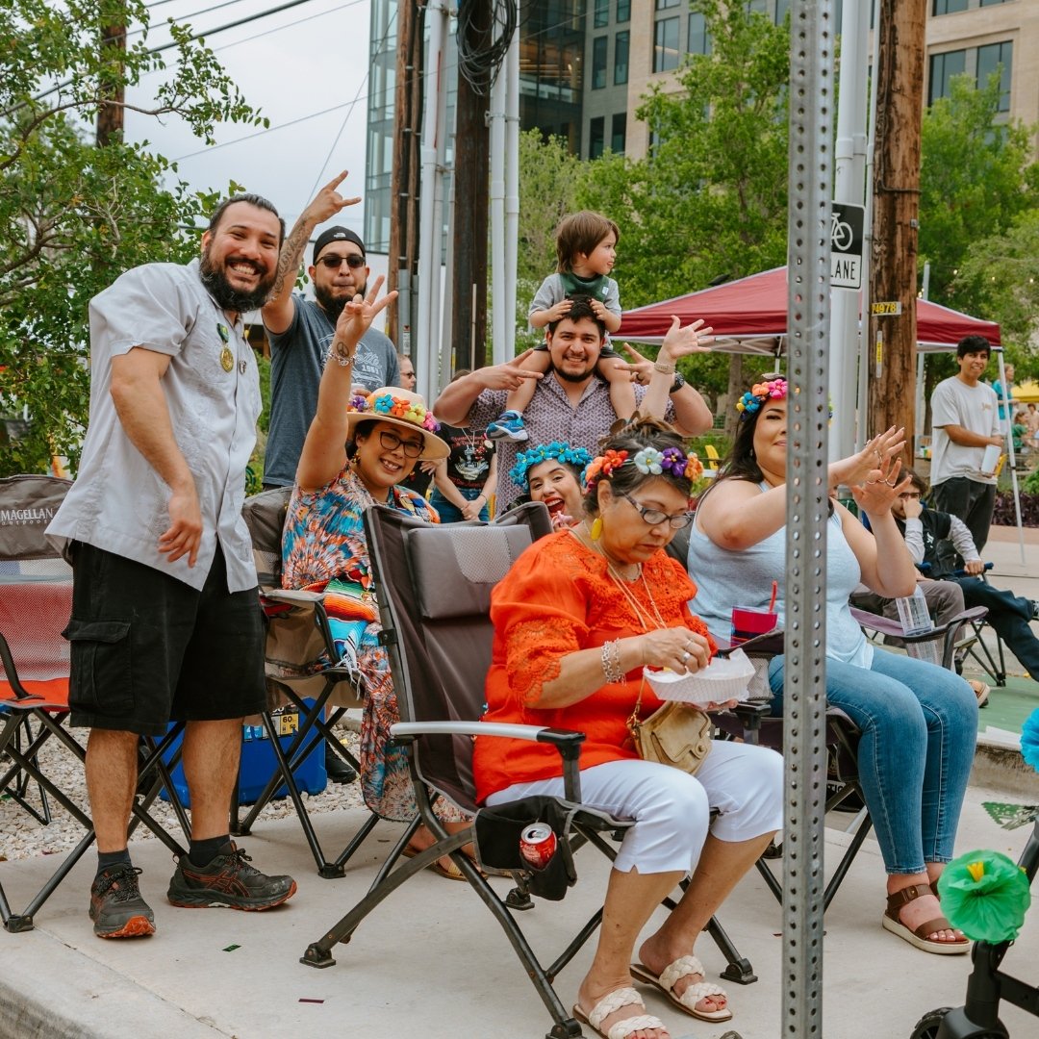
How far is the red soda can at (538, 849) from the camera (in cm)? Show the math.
Endpoints: (538, 822), (538, 870)
Real size: about 10.2 cm
Size in pixels = 870 - 822 = 48 px
Focal length: about 1340 px
Depth = focal length * real size / size in pixels = 1340 * 10.2 / 48 = 284.7 cm
